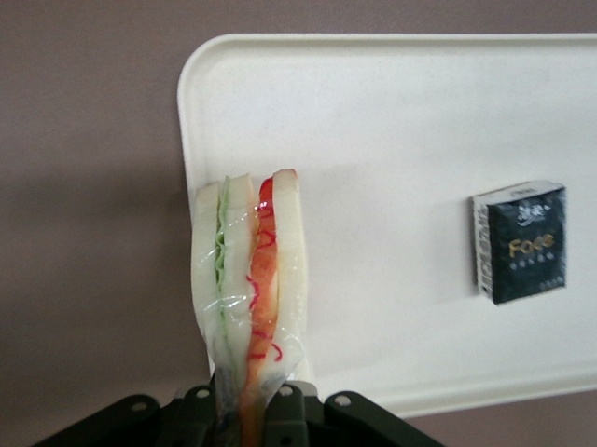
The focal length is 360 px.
Please report the distance between the lens and the cream-beige tray at 392,121. Spell it out.
twenty-three centimetres
Is the spot at 113,105 more distant from the camera than 12 centimetres?
yes
Am I right that the sandwich at 247,270 is closer to the camera than the spot at 284,49, or not?
yes
Looking at this photo, is the spot at 333,20 or the spot at 367,344 farther from where the picture was taken?
the spot at 367,344
For the log: distance between the sandwich at 247,270 and the cream-beige tray at 392,121? Spell it out.
fifteen centimetres
Estimate depth: the spot at 352,254. Spell it out.
twenty-five centimetres
Quick one: depth of the spot at 331,351? Spell it out.
twenty-six centimetres
What's the z-distance of the spot at 406,231 from the camera? Spell it out.
twenty-five centimetres
